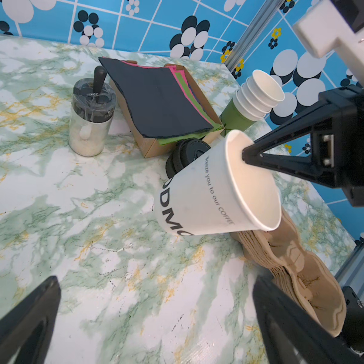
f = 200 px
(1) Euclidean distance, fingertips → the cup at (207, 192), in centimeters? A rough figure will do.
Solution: 10
